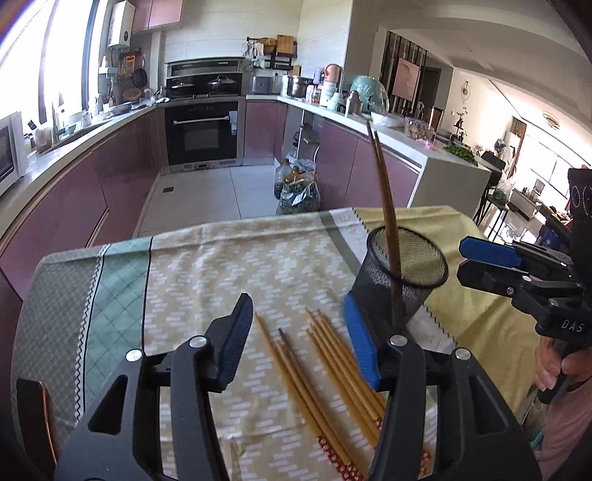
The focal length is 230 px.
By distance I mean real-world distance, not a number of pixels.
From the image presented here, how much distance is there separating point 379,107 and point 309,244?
158.1 cm

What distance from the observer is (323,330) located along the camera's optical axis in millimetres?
228

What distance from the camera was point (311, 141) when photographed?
161.1 cm

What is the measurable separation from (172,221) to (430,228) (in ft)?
5.302

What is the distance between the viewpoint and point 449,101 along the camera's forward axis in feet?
10.277

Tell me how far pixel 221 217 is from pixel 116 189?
2.624 ft

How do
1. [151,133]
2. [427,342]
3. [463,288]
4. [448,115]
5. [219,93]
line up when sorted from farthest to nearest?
[448,115] → [219,93] → [151,133] → [463,288] → [427,342]

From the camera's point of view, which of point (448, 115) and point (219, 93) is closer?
point (219, 93)

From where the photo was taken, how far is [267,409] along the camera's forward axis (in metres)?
0.156

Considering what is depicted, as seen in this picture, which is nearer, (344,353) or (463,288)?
(344,353)

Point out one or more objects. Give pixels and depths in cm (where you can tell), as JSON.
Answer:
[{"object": "loose chopsticks", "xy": [326, 366], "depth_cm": 19.4}, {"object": "bench cloth", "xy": [221, 259], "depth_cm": 28.7}, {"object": "mesh cup", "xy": [401, 281]}]

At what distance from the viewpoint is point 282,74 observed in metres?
2.237

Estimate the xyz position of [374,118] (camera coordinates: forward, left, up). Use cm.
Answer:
(100.1, -39.4, 61.8)

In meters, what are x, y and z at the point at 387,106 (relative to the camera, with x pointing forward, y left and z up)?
(1.456, -0.702, 1.034)

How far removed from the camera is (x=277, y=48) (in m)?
1.986

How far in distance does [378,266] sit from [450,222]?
0.403 m

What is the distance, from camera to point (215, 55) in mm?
1835

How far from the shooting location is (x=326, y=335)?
0.731ft
